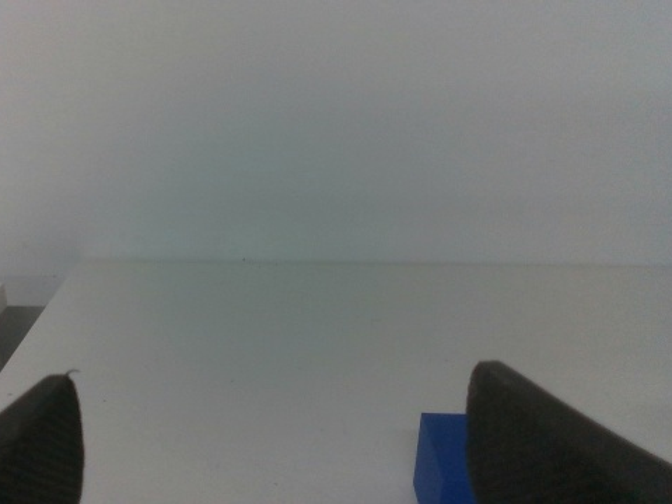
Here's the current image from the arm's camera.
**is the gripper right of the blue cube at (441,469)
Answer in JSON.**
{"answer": false}

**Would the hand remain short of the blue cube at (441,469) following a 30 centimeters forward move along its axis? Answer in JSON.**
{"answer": false}

